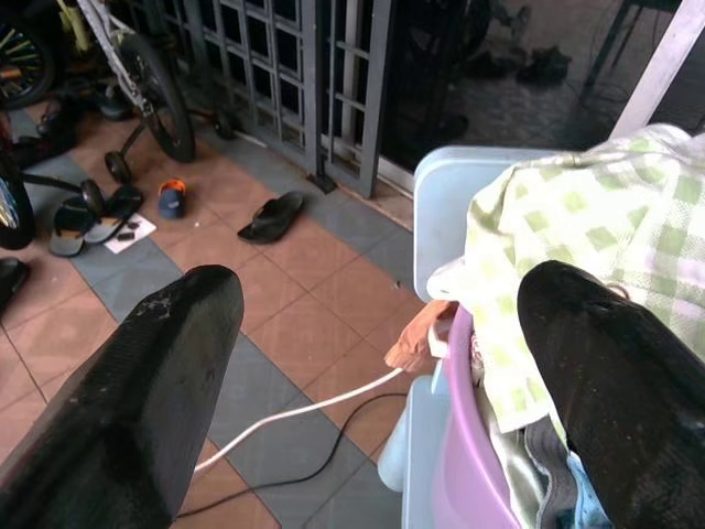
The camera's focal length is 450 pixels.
measured depth of pixel (114, 38) - 1298 millimeters.
farther from lens, pixel (171, 191) or pixel (484, 256) - Pixel (171, 191).
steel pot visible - No.
the gate at (286, 66) camera depth - 1262 millimeters.
